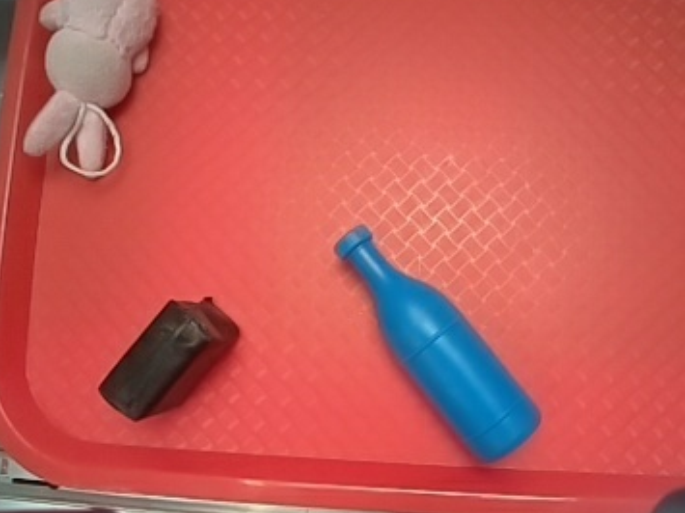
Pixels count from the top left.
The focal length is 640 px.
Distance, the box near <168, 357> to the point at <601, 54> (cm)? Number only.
24.5
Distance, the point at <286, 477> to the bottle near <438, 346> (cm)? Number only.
8.9
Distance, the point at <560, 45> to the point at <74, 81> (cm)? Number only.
22.8
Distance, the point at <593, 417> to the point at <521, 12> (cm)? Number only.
19.8
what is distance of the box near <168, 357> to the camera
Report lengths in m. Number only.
0.253
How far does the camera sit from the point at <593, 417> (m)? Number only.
0.278
